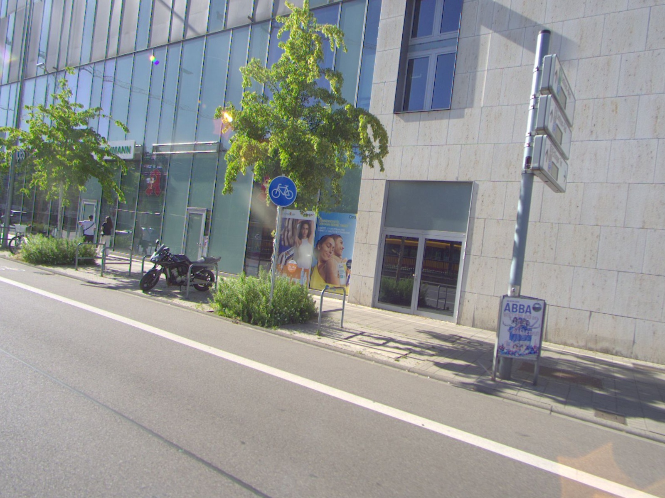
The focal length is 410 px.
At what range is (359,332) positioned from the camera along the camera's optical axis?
8406mm

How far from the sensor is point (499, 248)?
982 cm

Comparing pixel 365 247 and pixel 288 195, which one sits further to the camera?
pixel 365 247

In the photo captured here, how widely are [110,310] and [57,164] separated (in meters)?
8.26

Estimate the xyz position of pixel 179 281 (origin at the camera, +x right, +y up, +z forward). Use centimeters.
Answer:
(-405, -84, 1109)

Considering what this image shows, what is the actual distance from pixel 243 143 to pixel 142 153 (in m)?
12.9

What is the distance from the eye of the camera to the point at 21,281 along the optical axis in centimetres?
1017

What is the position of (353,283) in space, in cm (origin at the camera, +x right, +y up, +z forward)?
(63, -98, 1212)

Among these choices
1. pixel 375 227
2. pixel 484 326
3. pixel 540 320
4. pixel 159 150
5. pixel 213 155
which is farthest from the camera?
pixel 159 150

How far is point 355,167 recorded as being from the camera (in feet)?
35.8

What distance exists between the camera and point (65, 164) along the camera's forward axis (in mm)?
13918

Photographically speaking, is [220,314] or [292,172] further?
[292,172]

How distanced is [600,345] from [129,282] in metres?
12.1

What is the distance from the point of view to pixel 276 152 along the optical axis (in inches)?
369

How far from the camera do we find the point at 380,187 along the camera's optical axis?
11758mm

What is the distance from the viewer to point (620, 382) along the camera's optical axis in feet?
21.1

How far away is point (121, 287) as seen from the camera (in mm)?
11115

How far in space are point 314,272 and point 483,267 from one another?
5.37 m

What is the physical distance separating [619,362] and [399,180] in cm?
665

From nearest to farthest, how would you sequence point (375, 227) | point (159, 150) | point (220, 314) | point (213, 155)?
point (220, 314) < point (375, 227) < point (213, 155) < point (159, 150)

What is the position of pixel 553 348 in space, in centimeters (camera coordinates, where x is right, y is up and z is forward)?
(470, -204, 843)

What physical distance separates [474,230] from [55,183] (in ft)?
49.1

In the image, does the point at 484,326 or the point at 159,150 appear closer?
the point at 484,326
